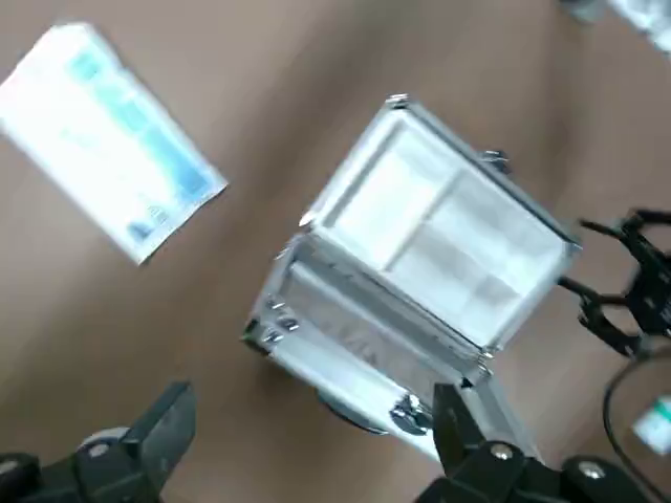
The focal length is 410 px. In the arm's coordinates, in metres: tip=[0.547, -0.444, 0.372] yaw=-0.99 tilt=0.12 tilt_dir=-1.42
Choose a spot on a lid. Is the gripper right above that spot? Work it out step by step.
Lid: pixel (436, 224)
Going straight down, the gripper lands at: (306, 265)
Error right in the image ~ 0.142 m
Error up in the image ~ 0.035 m
Image right, in the arm's axes = (cos(yaw), sin(yaw)) = (cos(-0.99), sin(-0.99)) = (0.549, -0.836)
Image up, in the arm's axes = (-sin(yaw), cos(yaw)) = (0.836, 0.549)
Move = error right * image right + error up * image up = 0.142 * (0.549, -0.836) + 0.035 * (0.836, 0.549) = (0.107, -0.099) m
New position = tip + move = (0.547, -0.444) + (0.107, -0.099) = (0.654, -0.543) m
Length of the move = sqrt(0.107**2 + (-0.099)**2) = 0.146 m
Lined up (within 0.02 m)? 0.146 >= 0.02, so no
